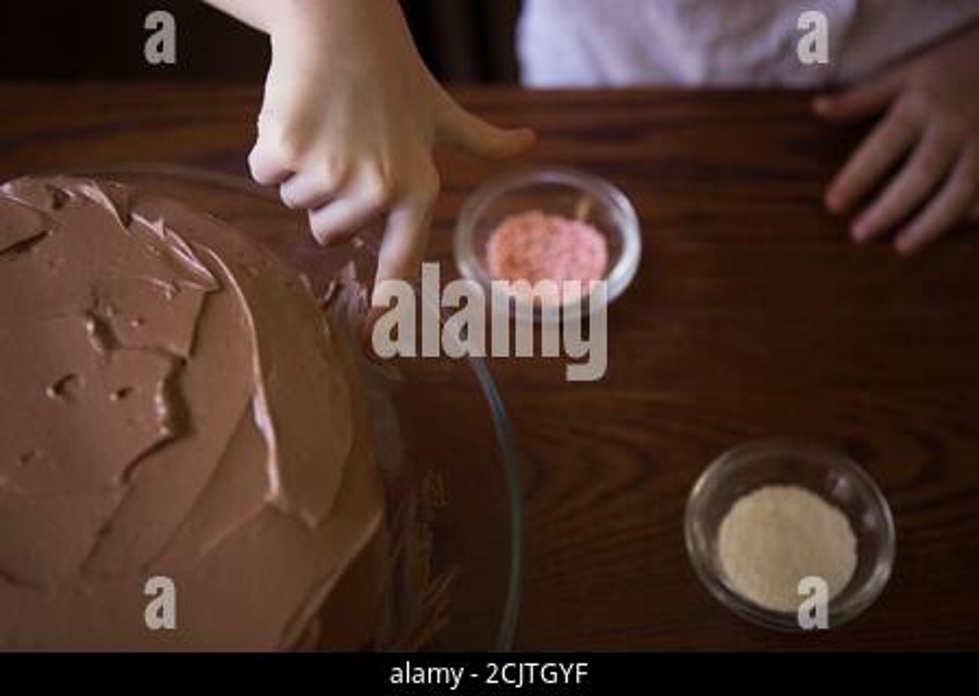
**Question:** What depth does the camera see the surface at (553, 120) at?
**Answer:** 0.687 meters.

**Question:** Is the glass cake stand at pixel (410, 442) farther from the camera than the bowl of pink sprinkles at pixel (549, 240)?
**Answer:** No.

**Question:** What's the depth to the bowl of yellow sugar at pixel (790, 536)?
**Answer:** 0.618 meters.

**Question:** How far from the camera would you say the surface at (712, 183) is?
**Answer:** 0.681 meters.

